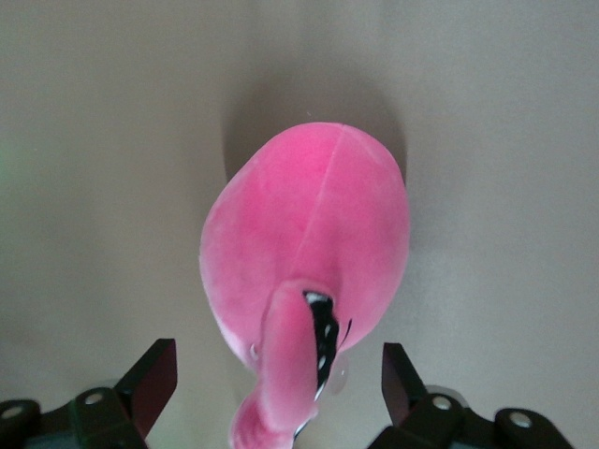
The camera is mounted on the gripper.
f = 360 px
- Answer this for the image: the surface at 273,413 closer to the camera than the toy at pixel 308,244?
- yes
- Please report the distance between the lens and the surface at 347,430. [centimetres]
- Roughly 44.5 cm.
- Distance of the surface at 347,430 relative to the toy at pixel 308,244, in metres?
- About 0.365 m apart.
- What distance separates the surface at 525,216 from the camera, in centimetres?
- 26.8 cm or so.
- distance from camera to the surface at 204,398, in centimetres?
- Roughly 49.9 cm.
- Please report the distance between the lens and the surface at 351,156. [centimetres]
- Roughly 20.7 cm.
